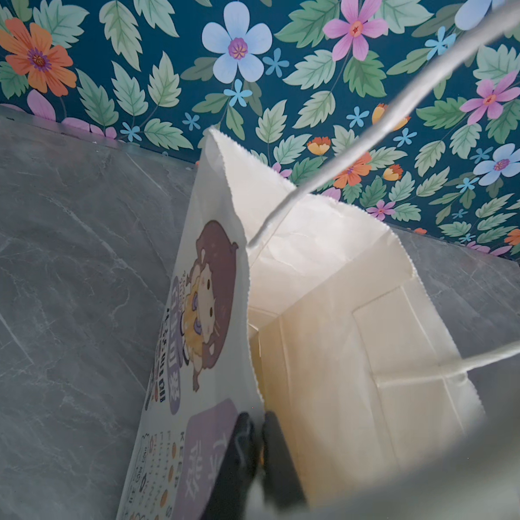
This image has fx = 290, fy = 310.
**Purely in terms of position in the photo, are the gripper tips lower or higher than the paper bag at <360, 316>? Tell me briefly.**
The gripper tips are lower in the photo.

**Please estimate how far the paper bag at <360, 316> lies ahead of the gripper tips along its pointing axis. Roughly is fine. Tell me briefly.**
Something like 116 mm.

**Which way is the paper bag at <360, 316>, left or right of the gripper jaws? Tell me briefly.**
Going by the photo, right.

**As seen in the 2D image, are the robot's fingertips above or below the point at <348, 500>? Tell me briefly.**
In the 2D image, the robot's fingertips are above the point at <348, 500>.

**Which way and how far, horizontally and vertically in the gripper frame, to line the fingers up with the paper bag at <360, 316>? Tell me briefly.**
Go 79 mm right and 45 mm down.

